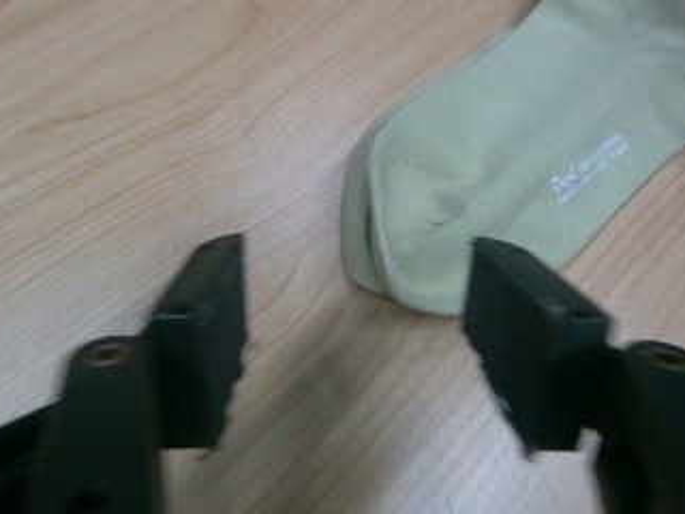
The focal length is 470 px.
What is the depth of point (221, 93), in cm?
17.0
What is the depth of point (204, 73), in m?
0.17
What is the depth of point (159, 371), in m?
0.07
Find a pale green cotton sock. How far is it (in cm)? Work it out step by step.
Pixel: (516, 153)
Endpoints: (478, 59), (600, 224)
Apparent size = sqrt((600 - 478)**2 + (224 - 59)**2) = 205 px
Physical size ~ 7.8 cm
Distance = focal length * physical size / apparent size = 470 * 7.8 / 205 = 17.9 cm
